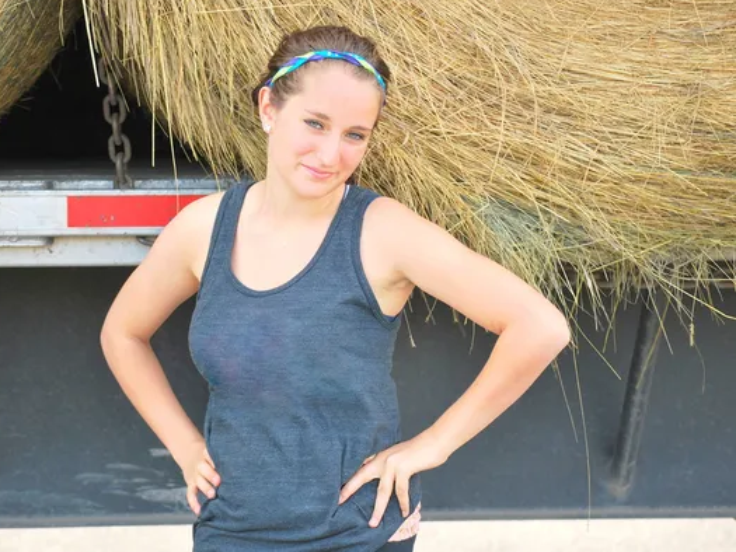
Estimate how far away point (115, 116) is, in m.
3.100
